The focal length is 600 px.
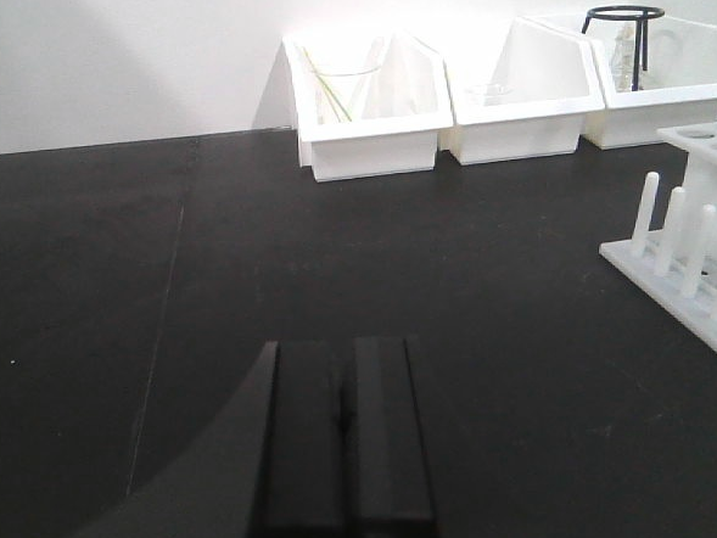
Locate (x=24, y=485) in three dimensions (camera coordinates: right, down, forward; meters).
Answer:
(-0.171, 0.110, 0.307)

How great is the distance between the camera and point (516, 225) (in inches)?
20.65

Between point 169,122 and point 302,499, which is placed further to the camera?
point 169,122

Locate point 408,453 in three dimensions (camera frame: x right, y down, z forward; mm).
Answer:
(7, 25, 82)

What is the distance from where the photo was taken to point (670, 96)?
621 mm

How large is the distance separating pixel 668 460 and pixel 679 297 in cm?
14.1

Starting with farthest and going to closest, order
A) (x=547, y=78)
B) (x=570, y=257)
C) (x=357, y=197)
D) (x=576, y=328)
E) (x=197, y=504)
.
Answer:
(x=547, y=78) > (x=357, y=197) > (x=570, y=257) > (x=576, y=328) > (x=197, y=504)

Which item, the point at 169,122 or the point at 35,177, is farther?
the point at 169,122

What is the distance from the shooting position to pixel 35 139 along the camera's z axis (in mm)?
757

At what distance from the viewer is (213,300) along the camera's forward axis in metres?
0.447

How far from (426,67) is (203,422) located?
1.465ft

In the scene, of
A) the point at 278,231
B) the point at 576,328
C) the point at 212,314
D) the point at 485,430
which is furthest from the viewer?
the point at 278,231

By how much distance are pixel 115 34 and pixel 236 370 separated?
0.534m

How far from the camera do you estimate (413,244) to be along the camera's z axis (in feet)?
1.664

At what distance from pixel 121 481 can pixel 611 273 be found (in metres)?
0.358

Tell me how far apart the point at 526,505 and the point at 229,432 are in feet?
0.746

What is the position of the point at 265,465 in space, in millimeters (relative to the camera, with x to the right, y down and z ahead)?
(-12, 26, 80)

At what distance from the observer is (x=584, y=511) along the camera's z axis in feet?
0.935

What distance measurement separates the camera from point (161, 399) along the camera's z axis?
14.09 inches

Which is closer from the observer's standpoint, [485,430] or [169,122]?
[485,430]

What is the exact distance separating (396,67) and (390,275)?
37.8 cm

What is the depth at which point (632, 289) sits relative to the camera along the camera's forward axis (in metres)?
0.435

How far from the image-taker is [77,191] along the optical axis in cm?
63.6
